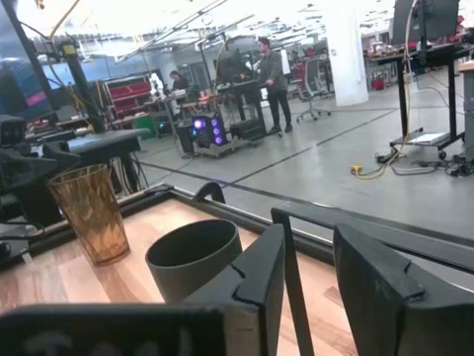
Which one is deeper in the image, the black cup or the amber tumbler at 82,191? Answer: The amber tumbler
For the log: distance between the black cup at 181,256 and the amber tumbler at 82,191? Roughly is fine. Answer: 29 cm
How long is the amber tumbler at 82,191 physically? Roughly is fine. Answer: 17 cm
